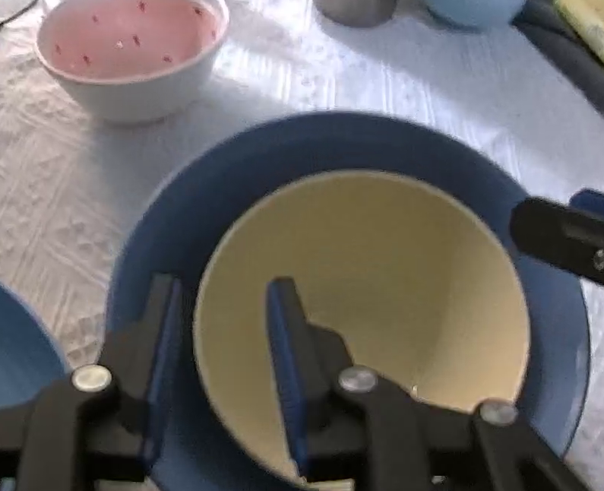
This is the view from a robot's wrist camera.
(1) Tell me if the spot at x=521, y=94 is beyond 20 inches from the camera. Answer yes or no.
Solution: No
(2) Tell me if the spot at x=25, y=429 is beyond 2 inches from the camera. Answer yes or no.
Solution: Yes
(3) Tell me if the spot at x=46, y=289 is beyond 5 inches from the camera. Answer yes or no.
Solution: Yes
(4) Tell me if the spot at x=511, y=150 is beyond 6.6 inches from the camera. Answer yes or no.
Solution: Yes
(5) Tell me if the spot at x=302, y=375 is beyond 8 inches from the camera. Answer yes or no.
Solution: No
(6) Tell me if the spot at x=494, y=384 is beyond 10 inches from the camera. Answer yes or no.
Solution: No
